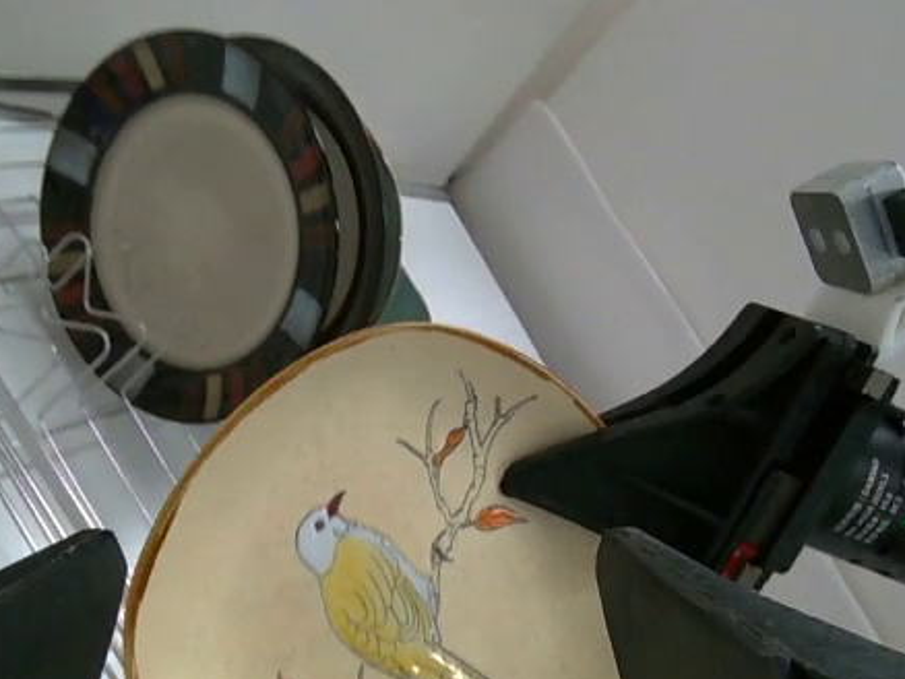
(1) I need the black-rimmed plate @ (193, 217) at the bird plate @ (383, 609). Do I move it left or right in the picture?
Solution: right
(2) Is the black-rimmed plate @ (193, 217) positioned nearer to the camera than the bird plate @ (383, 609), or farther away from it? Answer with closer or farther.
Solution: farther
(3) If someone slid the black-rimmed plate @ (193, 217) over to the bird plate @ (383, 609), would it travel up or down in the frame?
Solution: down
